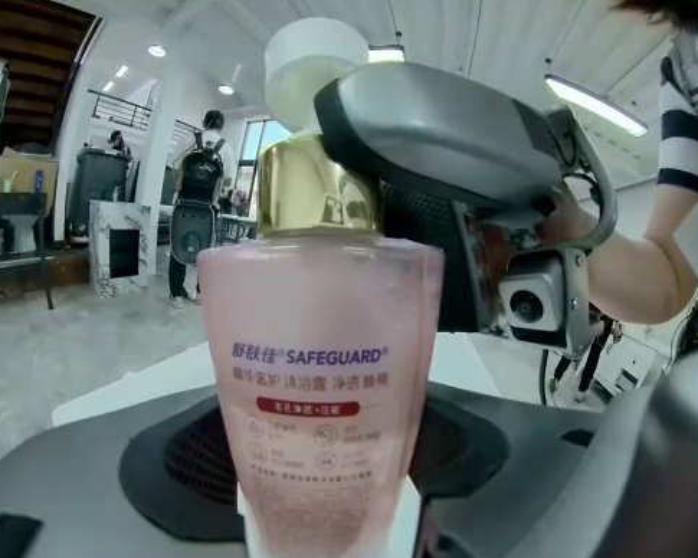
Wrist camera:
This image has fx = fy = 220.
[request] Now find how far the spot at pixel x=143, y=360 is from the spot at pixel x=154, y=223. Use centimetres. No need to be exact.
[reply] My estimate is 163 cm.
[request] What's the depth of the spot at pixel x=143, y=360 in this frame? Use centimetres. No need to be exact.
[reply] 85 cm from the camera.
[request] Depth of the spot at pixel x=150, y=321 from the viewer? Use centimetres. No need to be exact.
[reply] Its depth is about 118 cm.
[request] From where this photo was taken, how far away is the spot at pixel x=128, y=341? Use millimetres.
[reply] Its depth is about 903 mm.
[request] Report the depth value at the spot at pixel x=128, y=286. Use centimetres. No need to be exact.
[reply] 133 cm from the camera.
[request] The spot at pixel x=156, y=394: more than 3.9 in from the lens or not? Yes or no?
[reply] yes
